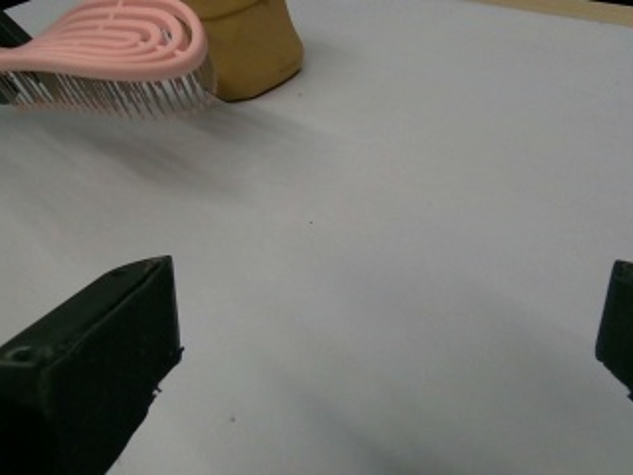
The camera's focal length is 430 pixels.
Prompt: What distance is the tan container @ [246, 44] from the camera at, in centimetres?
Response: Approximately 28.4 centimetres.

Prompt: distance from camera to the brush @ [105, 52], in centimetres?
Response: Approximately 21.0 centimetres.

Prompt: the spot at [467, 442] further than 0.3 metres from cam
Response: Nope.

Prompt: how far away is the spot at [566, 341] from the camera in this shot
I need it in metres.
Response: Approximately 0.154 metres.

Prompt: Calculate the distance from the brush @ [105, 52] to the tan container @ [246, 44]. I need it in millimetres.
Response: Approximately 100 millimetres.

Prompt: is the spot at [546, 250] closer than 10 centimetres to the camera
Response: Nope.

